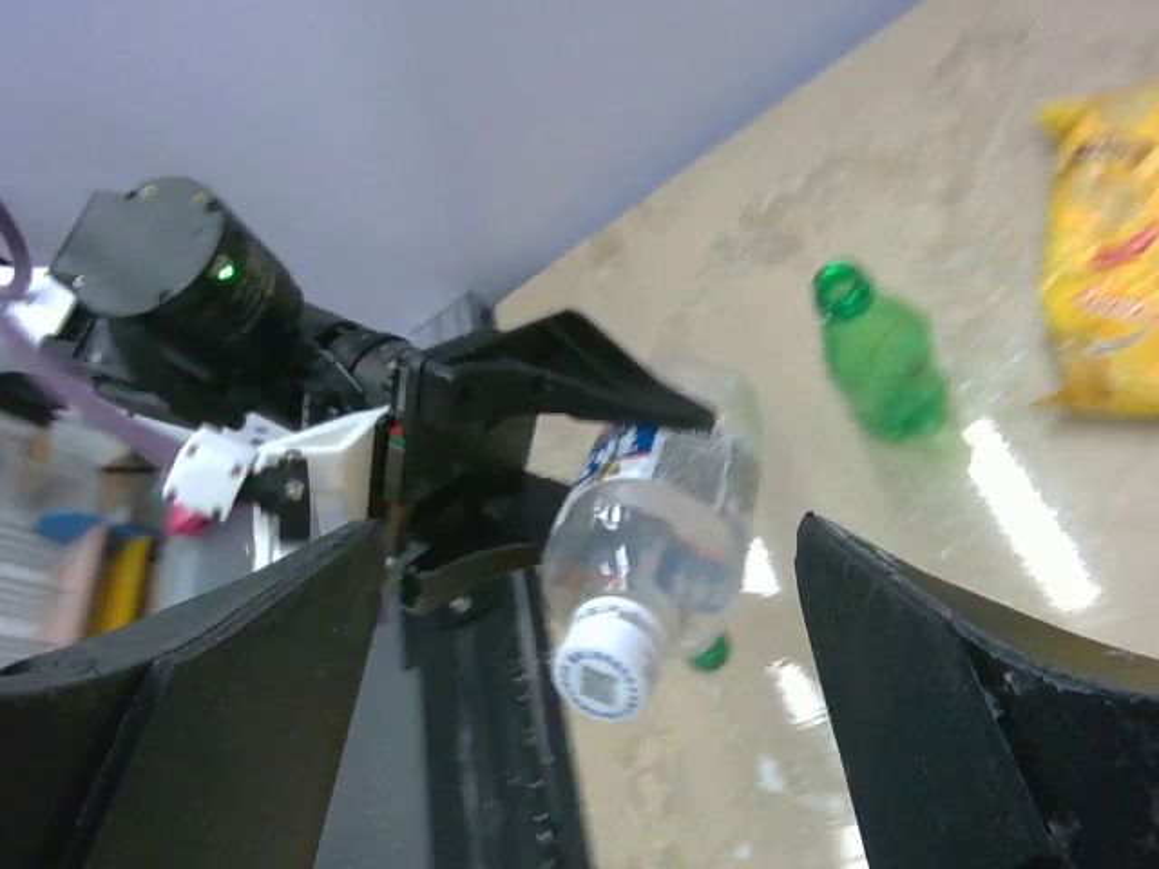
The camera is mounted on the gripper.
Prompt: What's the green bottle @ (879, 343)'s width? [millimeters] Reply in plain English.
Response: Maybe 58 millimetres.

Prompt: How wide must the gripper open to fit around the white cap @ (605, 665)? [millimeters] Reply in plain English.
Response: Looks like 28 millimetres.

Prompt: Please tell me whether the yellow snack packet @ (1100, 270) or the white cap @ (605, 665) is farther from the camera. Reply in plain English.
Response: My answer is the yellow snack packet.

